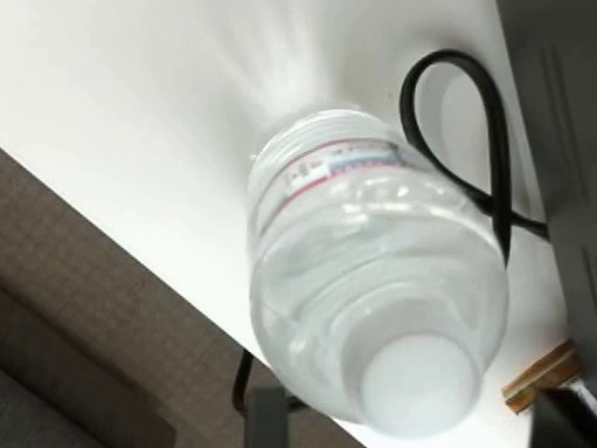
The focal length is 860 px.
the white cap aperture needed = 0.027 m
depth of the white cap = 0.188 m
